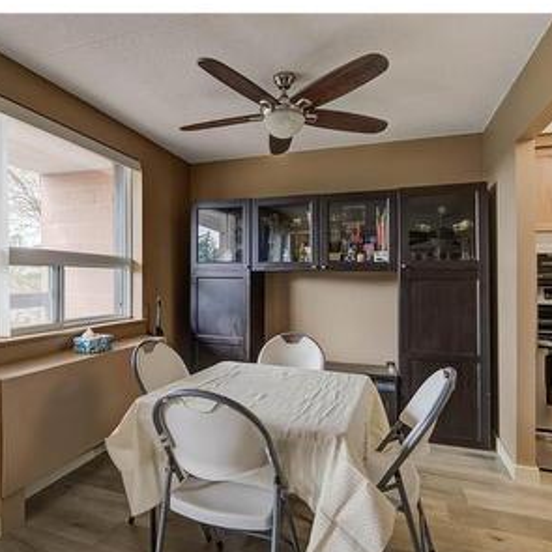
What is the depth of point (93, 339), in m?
2.725
